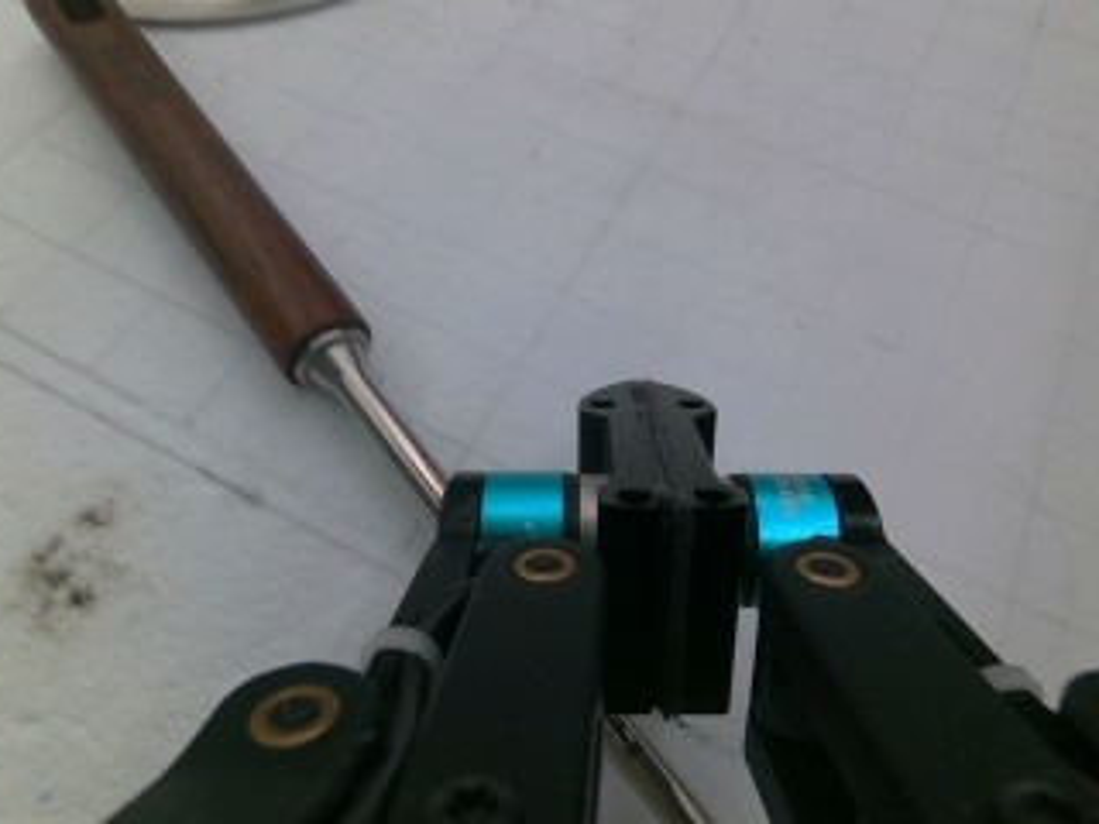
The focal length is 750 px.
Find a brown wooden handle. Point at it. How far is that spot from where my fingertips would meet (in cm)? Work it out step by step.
Where the fingertips would meet: pixel (630, 461), depth ≈ 11.4 cm
Brown wooden handle: pixel (290, 300), depth ≈ 13.1 cm
Forward = object depth − fingertip depth = 13.1 − 11.4 = 1.7 cm
Right of the fingertips ≈ -5.8 cm
Down from the fingertips ≈ -2.7 cm
Straight-line distance = √(forward² + right² + down²) = √(1.7² + (-5.8)² + (-2.7)²) = 6.6 cm
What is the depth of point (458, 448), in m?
0.14
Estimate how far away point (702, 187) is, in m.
0.17
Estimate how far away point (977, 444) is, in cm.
13.9
